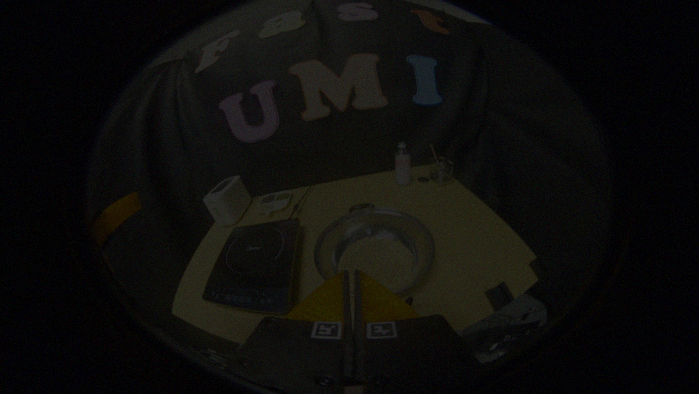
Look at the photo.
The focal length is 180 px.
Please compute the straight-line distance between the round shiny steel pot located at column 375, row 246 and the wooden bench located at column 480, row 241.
31.0 cm or so.
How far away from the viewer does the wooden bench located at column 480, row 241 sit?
Looks like 38.4 cm.
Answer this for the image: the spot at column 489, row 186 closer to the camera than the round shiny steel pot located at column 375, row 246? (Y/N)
N
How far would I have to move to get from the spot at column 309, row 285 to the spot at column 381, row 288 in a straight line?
Approximately 32.3 cm.
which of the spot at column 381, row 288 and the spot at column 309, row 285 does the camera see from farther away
It would be the spot at column 309, row 285.
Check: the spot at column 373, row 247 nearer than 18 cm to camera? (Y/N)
N
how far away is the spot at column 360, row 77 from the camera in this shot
Looks like 54.9 cm.
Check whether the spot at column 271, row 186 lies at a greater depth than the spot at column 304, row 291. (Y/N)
Y
